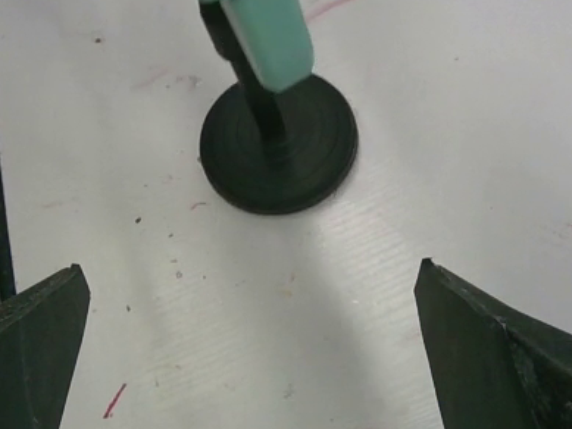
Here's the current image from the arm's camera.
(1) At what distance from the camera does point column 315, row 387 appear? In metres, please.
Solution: Roughly 0.340 metres.
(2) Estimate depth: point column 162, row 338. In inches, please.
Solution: Roughly 14.6 inches.
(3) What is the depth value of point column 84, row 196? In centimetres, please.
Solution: Roughly 42.6 centimetres.
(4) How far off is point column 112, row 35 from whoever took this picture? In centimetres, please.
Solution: Roughly 48.8 centimetres.
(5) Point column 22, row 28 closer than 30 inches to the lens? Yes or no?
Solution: Yes.
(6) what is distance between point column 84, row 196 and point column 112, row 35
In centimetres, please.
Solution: Roughly 15.2 centimetres.
